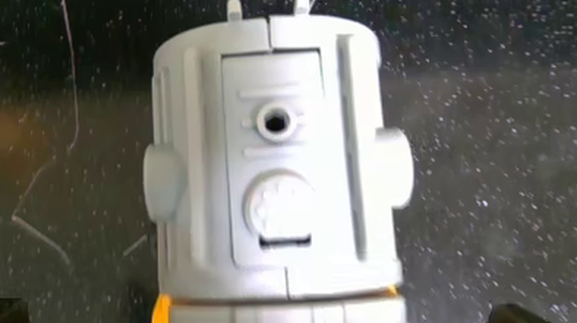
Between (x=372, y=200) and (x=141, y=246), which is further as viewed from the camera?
(x=141, y=246)

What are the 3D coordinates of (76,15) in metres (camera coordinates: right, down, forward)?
(-0.073, -0.050, 0.158)

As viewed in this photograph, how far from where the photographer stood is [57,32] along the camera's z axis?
0.511ft

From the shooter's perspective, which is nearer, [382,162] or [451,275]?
[382,162]

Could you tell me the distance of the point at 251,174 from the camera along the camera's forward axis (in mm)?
77

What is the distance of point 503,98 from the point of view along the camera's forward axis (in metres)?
0.165

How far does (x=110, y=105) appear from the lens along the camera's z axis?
151 millimetres

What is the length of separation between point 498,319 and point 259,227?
0.055 metres

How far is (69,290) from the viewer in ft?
0.449

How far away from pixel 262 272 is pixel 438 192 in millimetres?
96

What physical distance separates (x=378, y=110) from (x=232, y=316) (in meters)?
0.043

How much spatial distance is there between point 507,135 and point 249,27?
0.366ft

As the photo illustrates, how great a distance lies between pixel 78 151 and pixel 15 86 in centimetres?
3.2

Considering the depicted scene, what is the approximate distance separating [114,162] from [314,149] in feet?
0.296

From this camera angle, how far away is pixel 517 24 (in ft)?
0.562

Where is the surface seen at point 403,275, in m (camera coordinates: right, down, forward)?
(0.035, 0.035, 0.148)

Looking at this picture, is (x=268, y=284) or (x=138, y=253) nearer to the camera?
(x=268, y=284)

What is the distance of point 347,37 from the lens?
0.083 meters

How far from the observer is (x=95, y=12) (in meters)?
0.158

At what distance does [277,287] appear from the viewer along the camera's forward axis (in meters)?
0.074

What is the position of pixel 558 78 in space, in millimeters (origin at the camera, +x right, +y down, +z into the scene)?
(87, -27, 168)
